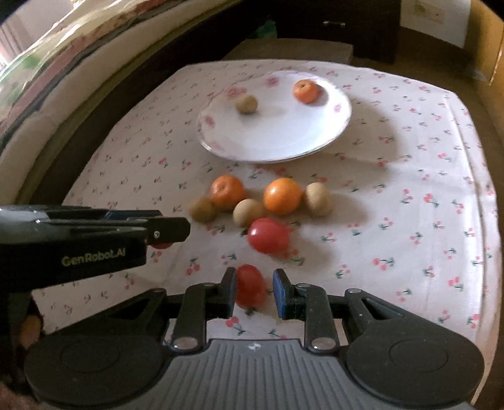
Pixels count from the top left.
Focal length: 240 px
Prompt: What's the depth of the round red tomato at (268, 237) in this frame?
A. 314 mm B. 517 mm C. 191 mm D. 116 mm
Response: C. 191 mm

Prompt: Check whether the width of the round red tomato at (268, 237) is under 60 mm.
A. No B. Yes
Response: B. Yes

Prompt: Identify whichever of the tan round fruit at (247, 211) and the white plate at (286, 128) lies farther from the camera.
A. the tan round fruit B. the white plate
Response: B. the white plate

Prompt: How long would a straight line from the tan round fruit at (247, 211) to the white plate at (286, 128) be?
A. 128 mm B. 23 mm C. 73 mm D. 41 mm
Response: A. 128 mm

